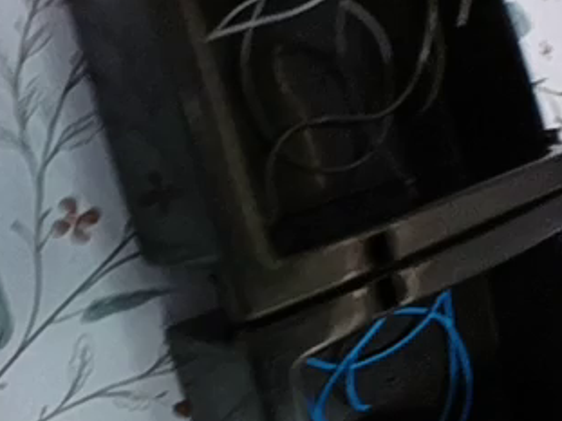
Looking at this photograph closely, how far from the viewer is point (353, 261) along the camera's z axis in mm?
125

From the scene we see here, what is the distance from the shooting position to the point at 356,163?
222 mm

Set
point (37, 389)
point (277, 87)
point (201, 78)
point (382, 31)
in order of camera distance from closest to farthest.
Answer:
1. point (201, 78)
2. point (37, 389)
3. point (277, 87)
4. point (382, 31)

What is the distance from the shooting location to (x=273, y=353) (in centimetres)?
11.5

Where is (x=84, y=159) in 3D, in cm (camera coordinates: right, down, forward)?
(-5.8, -1.6, 17.7)

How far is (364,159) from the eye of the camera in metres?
0.223

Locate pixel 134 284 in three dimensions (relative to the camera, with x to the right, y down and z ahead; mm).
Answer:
(-44, 22, 181)

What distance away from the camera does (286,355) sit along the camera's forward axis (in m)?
0.116

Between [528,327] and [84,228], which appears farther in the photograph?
[528,327]

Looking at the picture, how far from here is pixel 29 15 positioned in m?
0.172

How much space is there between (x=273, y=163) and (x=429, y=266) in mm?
80

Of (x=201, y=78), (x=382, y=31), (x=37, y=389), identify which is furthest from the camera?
(x=382, y=31)

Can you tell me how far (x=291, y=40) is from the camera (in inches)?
8.34

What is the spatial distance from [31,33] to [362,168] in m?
0.122

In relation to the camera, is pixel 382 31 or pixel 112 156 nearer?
pixel 112 156

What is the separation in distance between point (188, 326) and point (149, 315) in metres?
0.013

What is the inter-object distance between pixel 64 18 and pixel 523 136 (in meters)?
0.172

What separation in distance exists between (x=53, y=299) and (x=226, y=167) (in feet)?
0.280

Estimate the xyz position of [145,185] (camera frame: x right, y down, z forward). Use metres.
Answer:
(-0.037, -0.007, 0.165)

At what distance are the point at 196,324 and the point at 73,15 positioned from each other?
10.3 centimetres

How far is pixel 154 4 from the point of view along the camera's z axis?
4.35 inches

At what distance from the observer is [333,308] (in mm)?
122

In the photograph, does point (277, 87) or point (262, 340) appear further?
point (277, 87)
